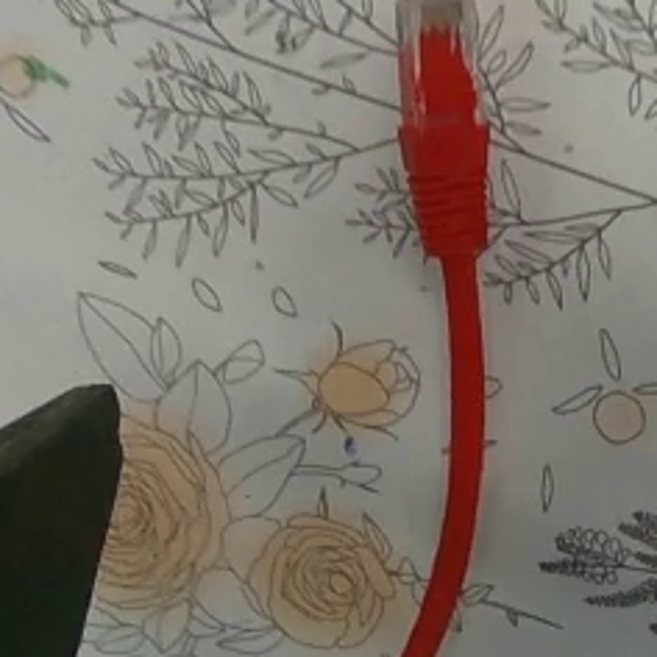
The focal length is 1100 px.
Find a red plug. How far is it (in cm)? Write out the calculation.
Position in the image: (441, 101)
Edges: (402, 123), (485, 123)
Apparent size = 485 − 402 = 83 px
Actual size ≈ 1.4 cm
Depth = focal length × actual size / apparent size = 1100 × 1.4 / 83 = 18.6 cm
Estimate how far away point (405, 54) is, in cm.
19.6
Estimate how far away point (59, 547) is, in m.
0.13
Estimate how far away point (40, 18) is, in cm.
21.0
